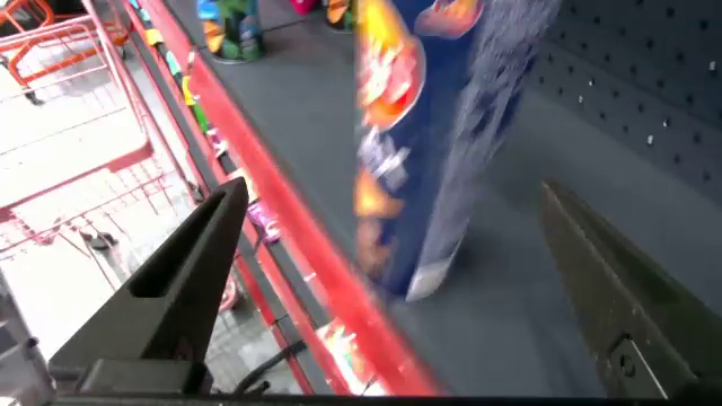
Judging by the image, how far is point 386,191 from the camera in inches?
6.67

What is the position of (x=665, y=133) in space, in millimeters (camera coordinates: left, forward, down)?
(-268, 329, -62)

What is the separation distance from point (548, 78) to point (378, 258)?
316 millimetres

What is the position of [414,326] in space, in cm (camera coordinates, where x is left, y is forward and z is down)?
(-3.3, 23.3, 7.7)

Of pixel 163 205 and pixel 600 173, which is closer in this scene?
pixel 600 173

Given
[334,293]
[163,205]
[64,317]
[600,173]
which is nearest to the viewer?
[334,293]

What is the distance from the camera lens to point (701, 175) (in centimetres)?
31.7

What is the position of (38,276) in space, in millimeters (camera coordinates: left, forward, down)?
(1039, 1197, 237)

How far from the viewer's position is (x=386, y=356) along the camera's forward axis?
233mm

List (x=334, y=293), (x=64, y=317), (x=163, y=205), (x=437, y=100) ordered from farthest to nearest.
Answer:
(x=163, y=205) → (x=64, y=317) → (x=334, y=293) → (x=437, y=100)

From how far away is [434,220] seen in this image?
178 mm

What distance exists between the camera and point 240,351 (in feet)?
3.554

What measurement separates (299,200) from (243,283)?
0.966 meters

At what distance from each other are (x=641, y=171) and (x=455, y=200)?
265mm

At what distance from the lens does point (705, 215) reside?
12.08 inches

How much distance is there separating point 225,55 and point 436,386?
0.383 meters

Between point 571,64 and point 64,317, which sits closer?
point 571,64

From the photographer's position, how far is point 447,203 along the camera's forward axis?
17.3cm

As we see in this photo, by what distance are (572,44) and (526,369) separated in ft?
1.047

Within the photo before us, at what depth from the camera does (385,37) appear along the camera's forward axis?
0.121 metres

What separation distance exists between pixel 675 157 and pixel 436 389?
0.985 feet

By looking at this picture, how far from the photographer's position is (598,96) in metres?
0.367

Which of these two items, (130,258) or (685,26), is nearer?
(685,26)
